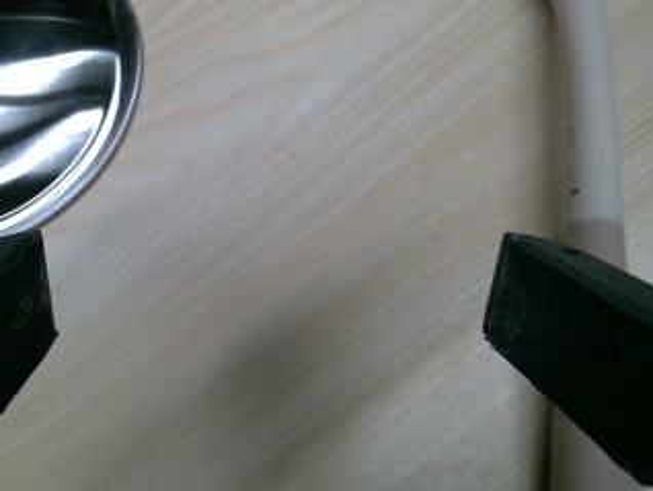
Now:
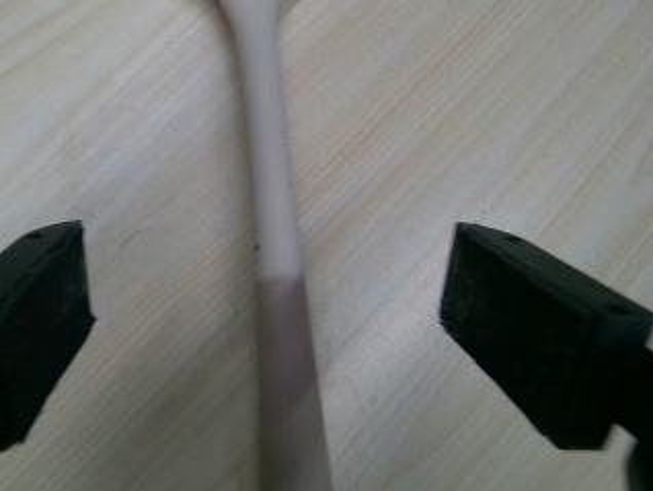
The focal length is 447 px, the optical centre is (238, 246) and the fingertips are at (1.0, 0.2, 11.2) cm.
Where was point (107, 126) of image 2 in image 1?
[413, 77]
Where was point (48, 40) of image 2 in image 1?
[364, 0]
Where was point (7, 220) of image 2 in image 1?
[319, 147]
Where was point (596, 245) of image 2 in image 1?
out of view
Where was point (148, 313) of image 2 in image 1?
[440, 244]
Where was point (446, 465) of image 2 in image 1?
out of view
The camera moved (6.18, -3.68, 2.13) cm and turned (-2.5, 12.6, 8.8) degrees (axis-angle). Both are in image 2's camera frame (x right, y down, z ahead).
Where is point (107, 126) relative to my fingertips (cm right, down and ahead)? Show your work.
Same point in image 1: (413, 77)
Lens distortion: small
Corrected for the turn = (413, 77) rotated by (2.5, -12.6, -8.8) degrees = (282, 47)
Parallax in x = 282 - 107 = 175 px
Pixels from centre = 282 - 238 = 44 px
Depth = (focal length * move right - pixels from centre * move ahead) / parallax = (447 * 6.18 - 44 * 2.13) / 175 = (2762.46 - 93.72) / 175 = 2668.74 / 175 = 15.2 cm
Right of the camera = (x - centre x) * depth / focal length = (107 - 238) * 15.2 / 447 = -4.5 cm
Down from the camera = (y - centre y) * depth / focal length = (126 - 246) * 15.2 / 447 = -4.1 cm
Offset = (right, down, depth) - fingertips = (-4.5, -4.1, 15.2) - (1.0, 0.2, 11.2) = (-5.5, -4.3, 4.0) cm
Would the fingertips close on that exact spot? no
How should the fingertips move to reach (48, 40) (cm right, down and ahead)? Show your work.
Same point in image 1: (364, 0)
Lens distortion: small
Corrected for the turn = (364, 0) rotated by (2.5, -12.6, -8.8) degrees = (225, -28)
Parallax in x = 225 - 48 = 177 px
Pixels from centre = 225 - 238 = -13 px
Depth = (focal length * move right - pixels from centre * move ahead) / parallax = (447 * 6.18 - (-13) * 2.13) / 177 = (2762.46 - (-27.69)) / 177 = 2790.15 / 177 = 15.8 cm
Right of the camera = (x - centre x) * depth / focal length = (48 - 238) * 15.8 / 447 = -6.7 cm
Down from the camera = (y - centre y) * depth / focal length = (40 - 246) * 15.8 / 447 = -7.3 cm
Offset = (right, down, depth) - fingertips = (-6.7, -7.3, 15.8) - (1.0, 0.2, 11.2) = (-7.7, -7.5, 4.6) cm
Would the fingertips close on that exact spot? no
